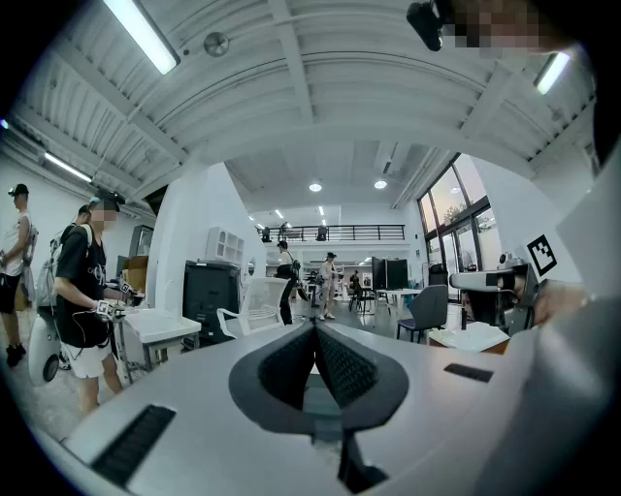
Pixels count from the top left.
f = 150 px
Please report the distance between the lens and the spot at [397, 324].
1.47 m
depth of the spot at [378, 199]
6.16 m
Can you tell me which is farther away, the spot at [225, 158] or the spot at [365, 118]?
The spot at [225, 158]
Find the depth of the spot at [200, 259].
2.46 m
At what distance from the camera does the spot at [183, 207] appear?
1.42 m
Distance of the spot at [183, 207] relative to the spot at [212, 139]?
0.98 m
If I drew a straight line from the spot at [397, 324] to the spot at [225, 158], how long would it be?
2.97 m
Is the gap between the camera and the spot at [212, 139] smaller than 0.6 m? Return a boolean.
False
